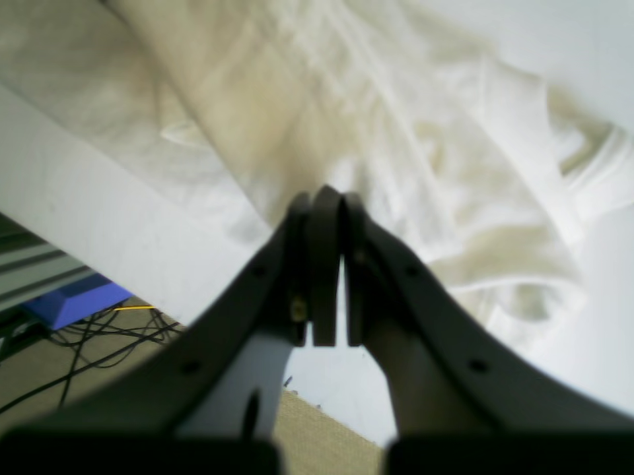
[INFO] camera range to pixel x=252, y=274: 8.3 cm
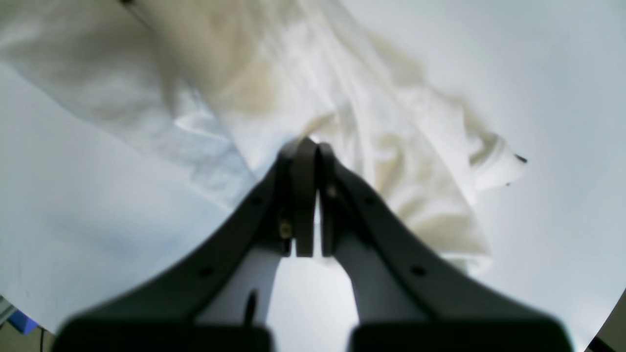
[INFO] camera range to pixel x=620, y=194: 21.0 cm
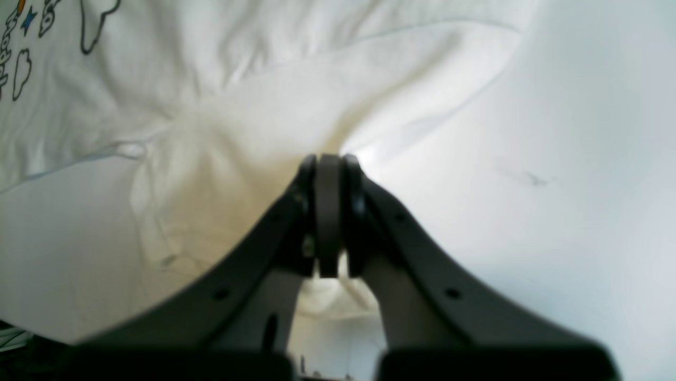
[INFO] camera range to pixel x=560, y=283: 10.3 cm
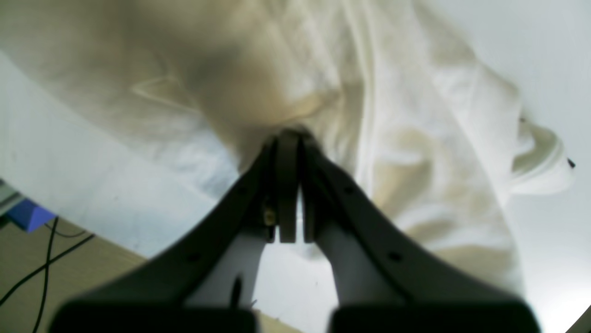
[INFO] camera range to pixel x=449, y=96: 11.7 cm
